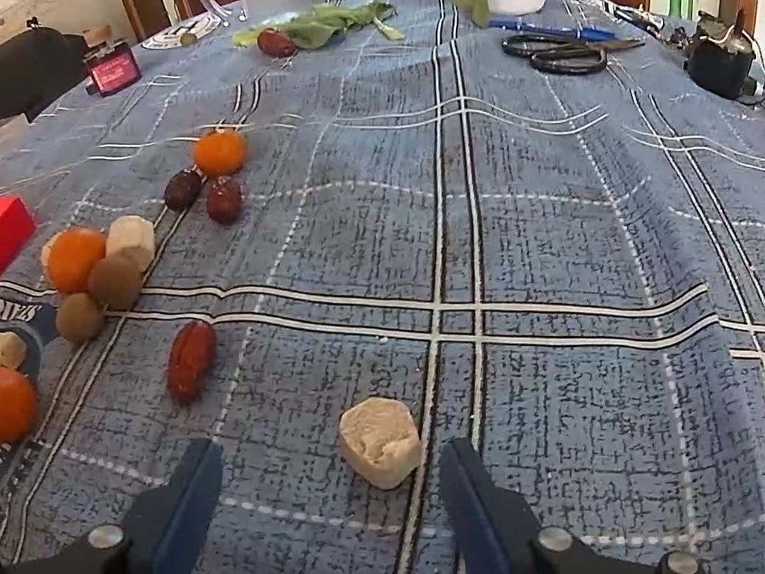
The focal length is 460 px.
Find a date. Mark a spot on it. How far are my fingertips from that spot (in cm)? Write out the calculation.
Where the fingertips would meet: at (331, 461), depth ≈ 12.9 cm
Date: at (193, 355), depth ≈ 16.0 cm
Forward = object depth − fingertip depth = 16.0 − 12.9 = 3.1 cm
Right of the fingertips ≈ -4.9 cm
Down from the fingertips ≈ -2.9 cm
Straight-line distance = √(forward² + right² + down²) = √(3.1² + (-4.9)² + (-2.9)²) = 6.5 cm
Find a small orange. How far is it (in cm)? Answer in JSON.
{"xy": [1, 399], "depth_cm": 15.2}
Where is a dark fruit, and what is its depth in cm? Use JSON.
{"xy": [226, 192], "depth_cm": 21.8}
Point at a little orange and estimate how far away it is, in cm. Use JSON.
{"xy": [218, 155], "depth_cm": 24.4}
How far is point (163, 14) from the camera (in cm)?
124.6
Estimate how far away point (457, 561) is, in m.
0.109
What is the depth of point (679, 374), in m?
0.125
